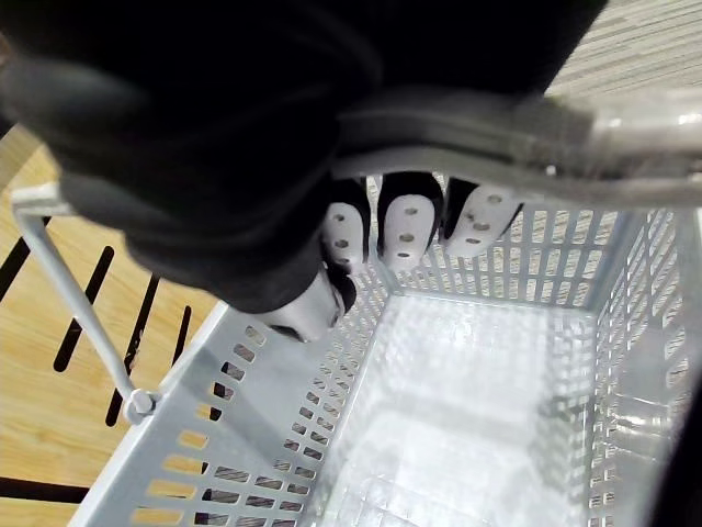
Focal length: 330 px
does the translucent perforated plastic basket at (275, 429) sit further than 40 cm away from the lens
No.
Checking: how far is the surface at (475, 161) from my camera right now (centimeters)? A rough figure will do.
Approximately 6 cm.
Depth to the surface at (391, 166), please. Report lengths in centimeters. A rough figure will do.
Approximately 7 cm.
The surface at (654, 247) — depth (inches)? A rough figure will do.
Approximately 7 in.
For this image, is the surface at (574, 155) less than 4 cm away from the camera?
No.
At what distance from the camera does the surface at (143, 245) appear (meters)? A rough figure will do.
Approximately 0.06 m.
